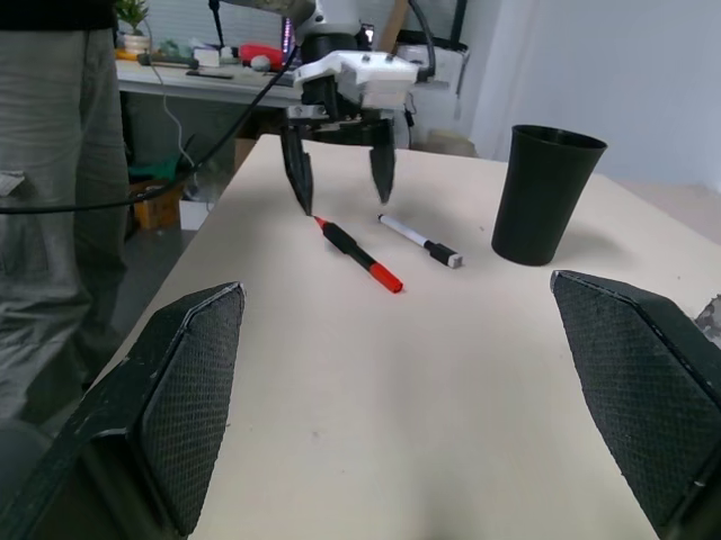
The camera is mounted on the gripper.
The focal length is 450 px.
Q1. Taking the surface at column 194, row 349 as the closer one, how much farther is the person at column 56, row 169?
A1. Just about 0.645 m.

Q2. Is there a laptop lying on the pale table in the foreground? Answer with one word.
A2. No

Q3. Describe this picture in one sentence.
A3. A robot gripper hovers over two pens on a pale table next to a black cup, with another gripper's jaws in the foreground and a person standing to the left.

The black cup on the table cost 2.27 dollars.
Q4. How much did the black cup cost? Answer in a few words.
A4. 2.27 dollars

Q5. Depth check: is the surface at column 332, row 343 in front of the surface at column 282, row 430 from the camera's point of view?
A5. No.

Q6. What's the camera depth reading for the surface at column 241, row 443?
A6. Its depth is about 0.210 m.

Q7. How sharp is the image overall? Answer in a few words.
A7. Somewhat soft and grainy

